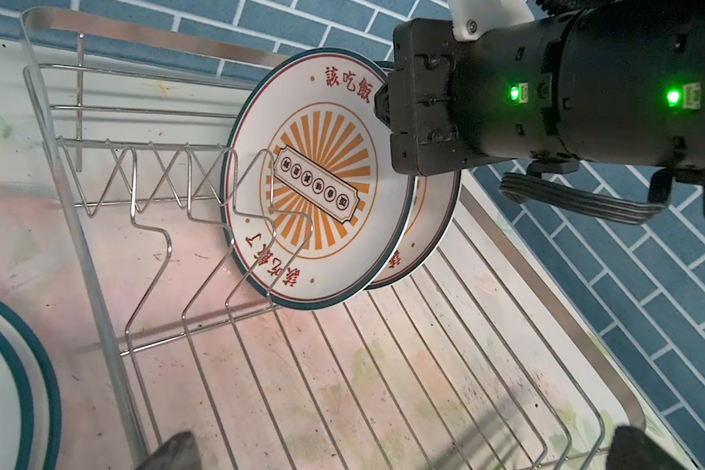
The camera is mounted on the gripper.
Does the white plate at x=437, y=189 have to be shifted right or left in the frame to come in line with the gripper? Left.
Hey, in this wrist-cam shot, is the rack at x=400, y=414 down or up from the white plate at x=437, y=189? Down.
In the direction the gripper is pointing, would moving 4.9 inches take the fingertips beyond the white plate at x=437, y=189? Nope.
